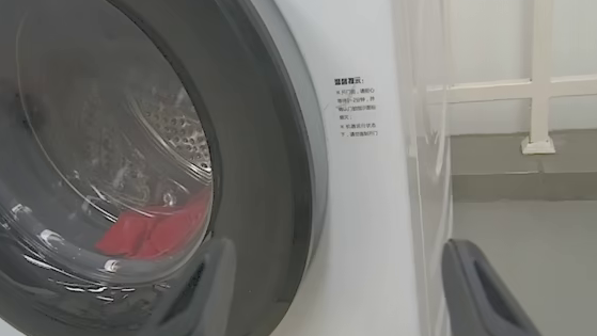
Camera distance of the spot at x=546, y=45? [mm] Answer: The spot at x=546, y=45 sits about 1251 mm away.
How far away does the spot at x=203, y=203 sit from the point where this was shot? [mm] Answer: 555 mm from the camera.
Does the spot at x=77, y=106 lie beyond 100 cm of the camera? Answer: no
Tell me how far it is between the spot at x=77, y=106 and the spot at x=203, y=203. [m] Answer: Best guess: 0.161 m.
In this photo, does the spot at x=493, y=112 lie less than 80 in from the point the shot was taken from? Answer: yes
